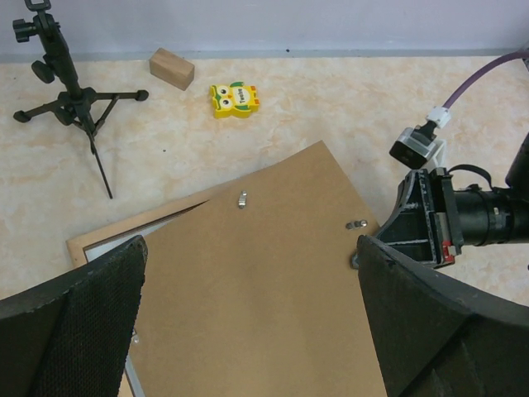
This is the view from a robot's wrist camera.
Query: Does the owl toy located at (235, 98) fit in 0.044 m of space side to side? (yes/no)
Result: No
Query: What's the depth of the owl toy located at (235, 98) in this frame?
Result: 0.534 m
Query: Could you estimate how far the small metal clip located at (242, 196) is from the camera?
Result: 0.401 m
